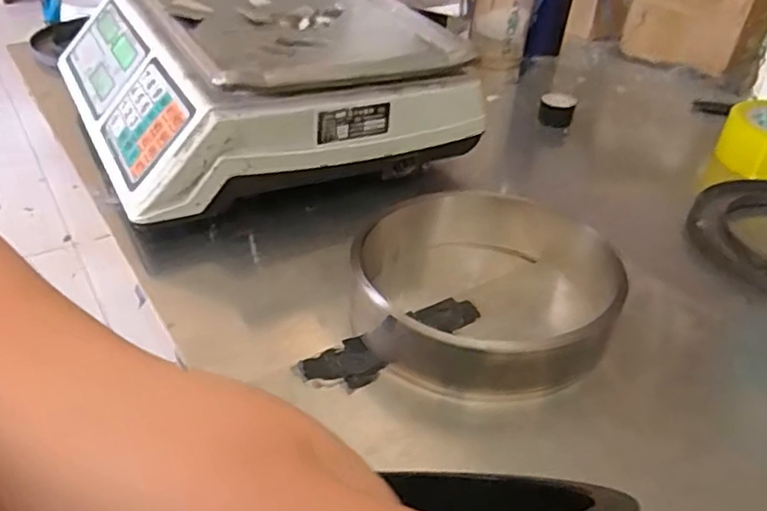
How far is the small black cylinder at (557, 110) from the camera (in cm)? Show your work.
Edges: (538, 110), (574, 110)
Actual size ≈ 4.0 cm
Apparent size = 574 - 538 = 36 px
Focal length ≈ 610 px
Distance = focal length * actual size / apparent size = 610 * 4.0 / 36 = 67.8 cm
